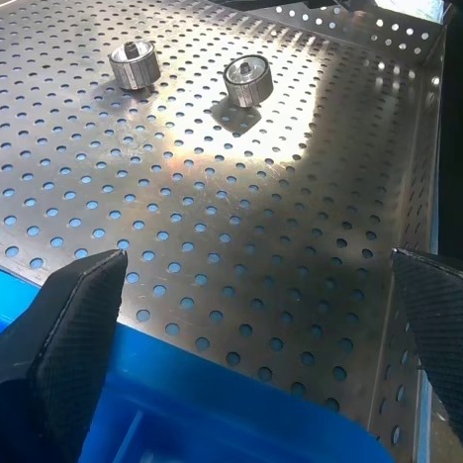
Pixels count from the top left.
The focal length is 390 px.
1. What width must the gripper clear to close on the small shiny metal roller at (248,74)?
roughly 3.4 centimeters
